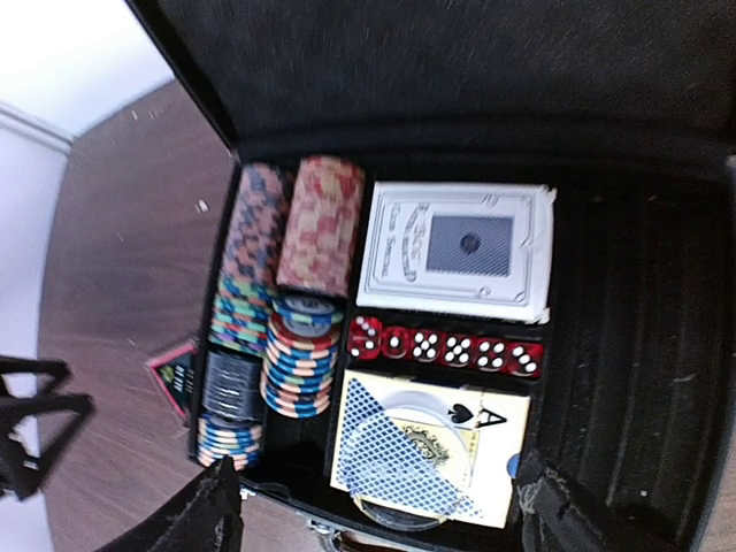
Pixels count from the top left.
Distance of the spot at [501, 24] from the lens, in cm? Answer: Somewhere near 13.5 cm.
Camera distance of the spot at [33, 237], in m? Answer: I'd say 0.423 m.
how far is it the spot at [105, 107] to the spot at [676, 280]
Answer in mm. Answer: I'd say 617 mm.
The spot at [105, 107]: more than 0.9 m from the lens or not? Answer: No
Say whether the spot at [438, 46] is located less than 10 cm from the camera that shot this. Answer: No
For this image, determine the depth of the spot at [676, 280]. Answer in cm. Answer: 15.5 cm from the camera.
